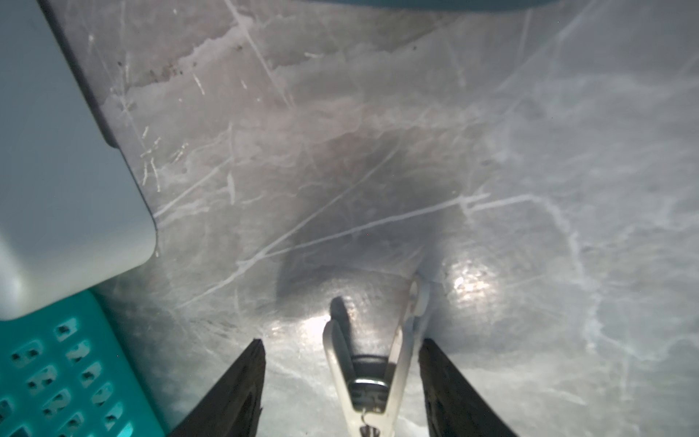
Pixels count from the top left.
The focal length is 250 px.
Alignment to the white clothespin near (372, 363), two components please: lateral and vertical. Measure in inches.
Answer: 0.5 in right; 0.5 in down
What's the approach distance from the fingertips to the white clothespin near (372, 363)? Measure in inches.
Answer: Approx. 0.2 in
